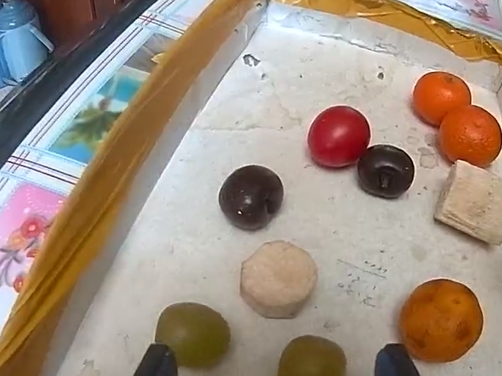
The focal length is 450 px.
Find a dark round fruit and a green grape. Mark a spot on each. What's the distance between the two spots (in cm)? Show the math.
Dark round fruit: at (250, 193), depth ~ 18.5 cm
Green grape: at (311, 369), depth ~ 14.5 cm
Offset across the image ~ 6.5 cm
Depth offset = 18.5 - 14.5 = 4.0 cm
Distance = sqrt(offset across the image**2 + depth offset**2) = sqrt(6.5**2 + 4.0**2) = 7.6 cm
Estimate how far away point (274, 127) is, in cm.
23.6
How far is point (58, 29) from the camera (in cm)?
134.1
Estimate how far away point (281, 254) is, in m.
0.173
